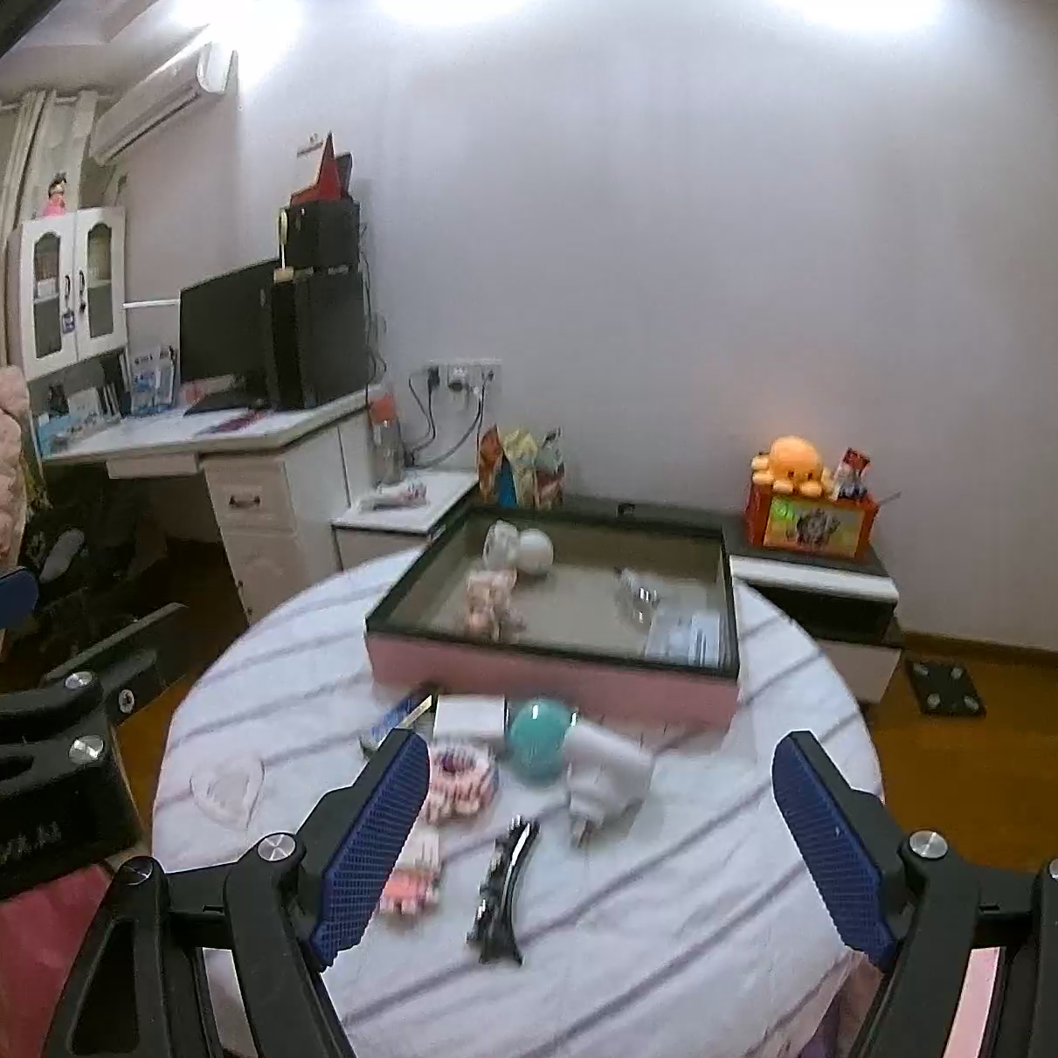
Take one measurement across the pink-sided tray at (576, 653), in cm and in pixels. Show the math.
Physical size ~ 28.8 cm
Opposite edges: (386, 595), (736, 629)
Size in pixels = sqrt((736 - 386)**2 + (629 - 595)**2) = 352 px
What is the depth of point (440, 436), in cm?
153.5
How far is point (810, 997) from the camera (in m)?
0.214
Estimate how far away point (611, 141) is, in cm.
103.0
